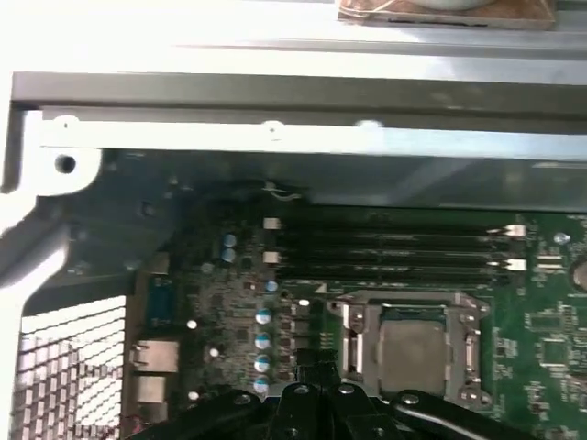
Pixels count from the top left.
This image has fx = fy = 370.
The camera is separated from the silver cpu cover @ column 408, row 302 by 22.8 cm.
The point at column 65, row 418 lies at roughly 14.4 cm from the camera.
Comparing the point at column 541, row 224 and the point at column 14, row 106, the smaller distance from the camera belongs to the point at column 14, row 106.
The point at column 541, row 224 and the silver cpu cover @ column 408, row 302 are 10.2 cm apart.
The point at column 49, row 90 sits 8.8 cm from the camera.
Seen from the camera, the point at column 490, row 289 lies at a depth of 23.1 cm.
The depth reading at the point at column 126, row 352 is 19.5 cm.
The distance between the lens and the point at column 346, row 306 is 22.5 cm.
